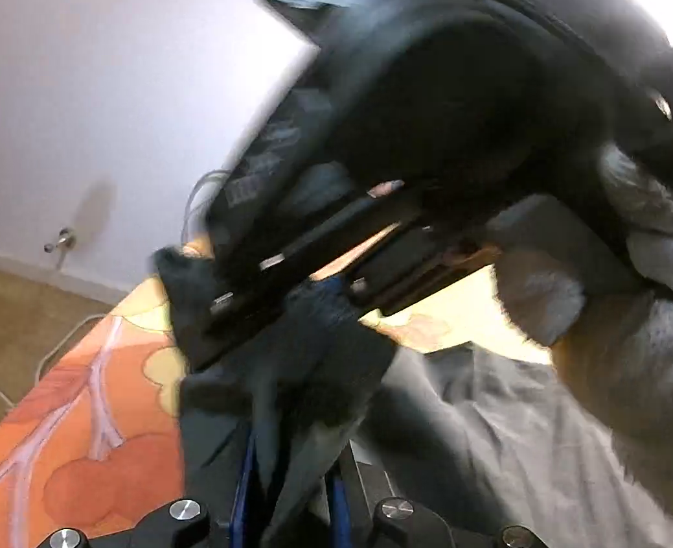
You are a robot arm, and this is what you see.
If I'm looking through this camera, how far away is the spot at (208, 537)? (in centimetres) About 6.3 cm.
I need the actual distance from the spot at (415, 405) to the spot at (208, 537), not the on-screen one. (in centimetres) About 12.2 cm.
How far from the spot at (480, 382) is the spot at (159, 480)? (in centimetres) About 16.3 cm.
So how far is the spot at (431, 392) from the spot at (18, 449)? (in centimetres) About 18.9 cm.
